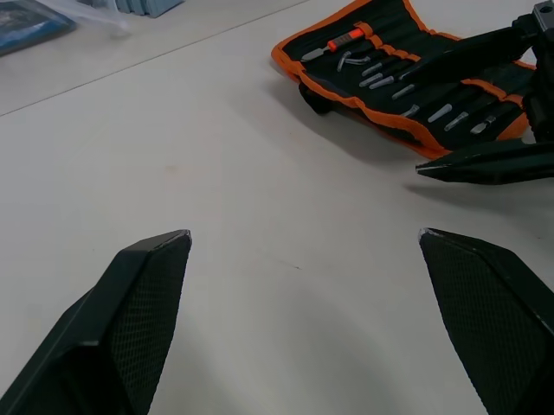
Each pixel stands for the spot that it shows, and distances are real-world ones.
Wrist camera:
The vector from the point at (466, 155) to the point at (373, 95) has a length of 10.0 centimetres.
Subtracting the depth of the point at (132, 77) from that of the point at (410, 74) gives -10.5 centimetres.
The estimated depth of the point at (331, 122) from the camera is 25.7 centimetres.
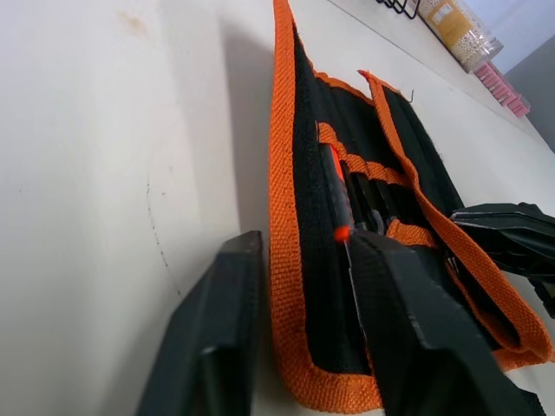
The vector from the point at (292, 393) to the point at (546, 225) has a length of 15.9 centimetres.
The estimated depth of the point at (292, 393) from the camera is 8.4 centimetres.
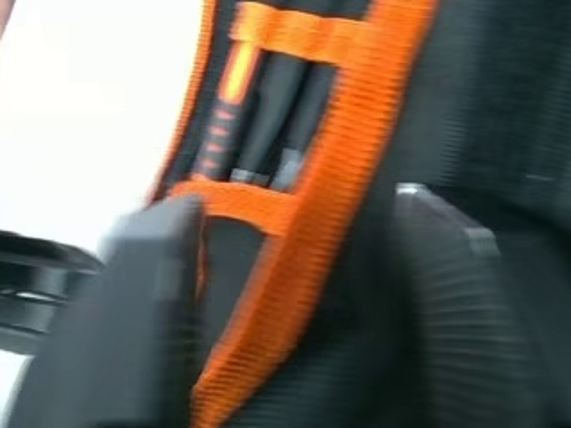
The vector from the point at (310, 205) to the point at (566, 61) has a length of 4.3 centimetres.
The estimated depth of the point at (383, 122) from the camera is 11.1 centimetres.
